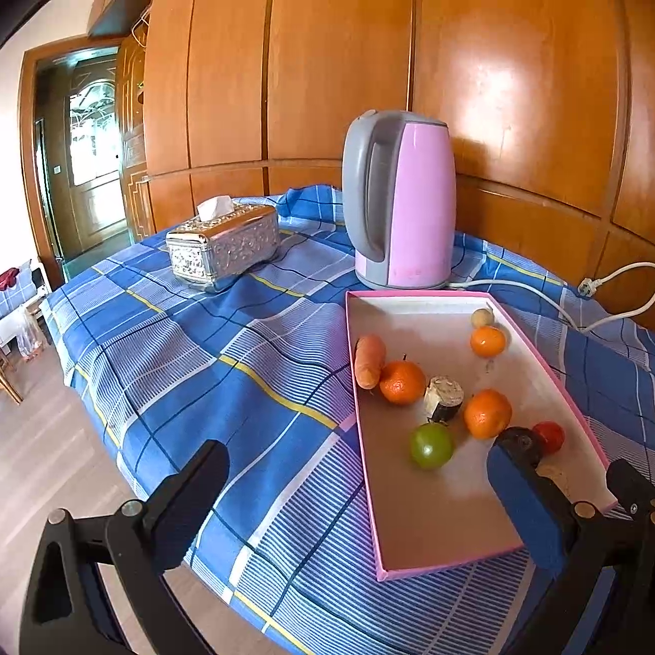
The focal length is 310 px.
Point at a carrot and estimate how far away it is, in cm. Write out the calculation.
Location: (370, 359)
Endpoints: (353, 360), (385, 364)
Apparent size = √((385 - 353)² + (364 - 360)²) = 32 px
Physical size ≈ 2.6 cm
Depth = focal length · physical size / apparent size = 310 · 2.6 / 32 = 25.2 cm
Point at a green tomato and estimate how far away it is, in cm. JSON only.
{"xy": [431, 445], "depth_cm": 19.6}
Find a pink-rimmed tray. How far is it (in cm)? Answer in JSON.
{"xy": [453, 525], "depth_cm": 17.3}
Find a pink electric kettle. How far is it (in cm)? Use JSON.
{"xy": [400, 201], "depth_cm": 33.3}
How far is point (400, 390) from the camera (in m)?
0.237
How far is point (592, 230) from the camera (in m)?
0.393
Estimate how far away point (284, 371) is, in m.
0.292
